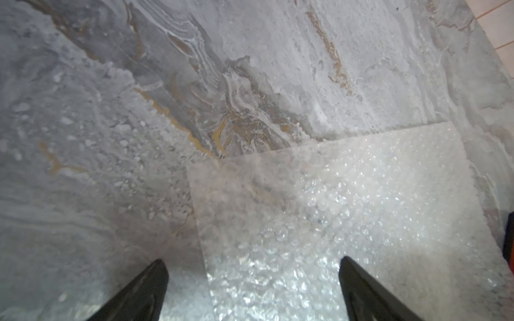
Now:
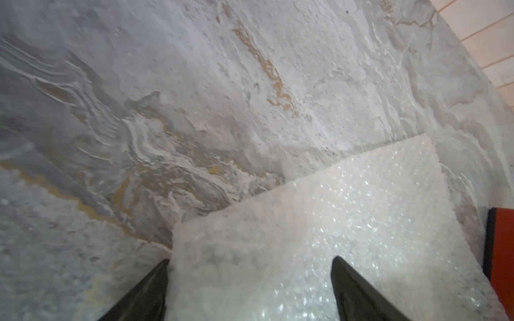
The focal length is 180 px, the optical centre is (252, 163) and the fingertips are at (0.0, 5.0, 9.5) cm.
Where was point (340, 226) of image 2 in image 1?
[370, 194]
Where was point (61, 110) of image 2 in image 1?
[183, 59]
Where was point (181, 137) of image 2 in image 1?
[263, 96]
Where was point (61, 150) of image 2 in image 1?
[181, 91]
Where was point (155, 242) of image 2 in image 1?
[239, 178]
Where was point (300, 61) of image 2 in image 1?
[356, 47]
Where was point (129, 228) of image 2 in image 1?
[222, 163]
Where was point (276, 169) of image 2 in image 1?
[331, 137]
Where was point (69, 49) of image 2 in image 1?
[190, 12]
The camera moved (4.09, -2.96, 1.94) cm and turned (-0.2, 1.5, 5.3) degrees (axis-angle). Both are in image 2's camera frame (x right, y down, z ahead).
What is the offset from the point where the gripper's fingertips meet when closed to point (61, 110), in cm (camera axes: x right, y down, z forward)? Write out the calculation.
Same point in image 1: (183, 59)
Lens distortion: small
Corrected for the turn = (183, 59) rotated by (0.2, -1.5, -5.3) degrees = (168, 64)
Shift in x = 168 - 61 = 107 px
Pixels from centre = 168 - 252 = -84 px
Depth = (focal length * move right - pixels from centre * move ahead) / shift = (180 * 4.09 - (-84) * 1.94) / 107 = (736.2 - (-162.96)) / 107 = 899.16 / 107 = 8.4 cm
Right of the camera = (x - centre x) * depth / focal length = (61 - 252) * 8.4 / 180 = -8.9 cm
Down from the camera = (y - centre y) * depth / focal length = (110 - 163) * 8.4 / 180 = -2.5 cm
From the fingertips = (right, down, depth) - fingertips = (-8.9, -2.5, 8.4) - (0.0, 5.0, 9.5) = (-8.9, -7.5, -1.1) cm
Between the fingers? no
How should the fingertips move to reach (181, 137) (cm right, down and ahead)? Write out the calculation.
Same point in image 1: (263, 96)
Lens distortion: small
Corrected for the turn = (263, 96) rotated by (0.2, -1.5, -5.3) degrees = (252, 95)
Shift in x = 252 - 181 = 71 px
Pixels from centre = 252 - 252 = 0 px
Depth = (focal length * move right - pixels from centre * move ahead) / shift = (180 * 4.09 - 0 * 1.94) / 71 = (736.2 - 0) / 71 = 736.2 / 71 = 10.4 cm
Right of the camera = (x - centre x) * depth / focal length = (181 - 252) * 10.4 / 180 = -4.1 cm
Down from the camera = (y - centre y) * depth / focal length = (137 - 163) * 10.4 / 180 = -1.5 cm
From the fingertips = (right, down, depth) - fingertips = (-4.1, -1.5, 10.4) - (0.0, 5.0, 9.5) = (-4.1, -6.5, 0.9) cm
Between the fingers? no
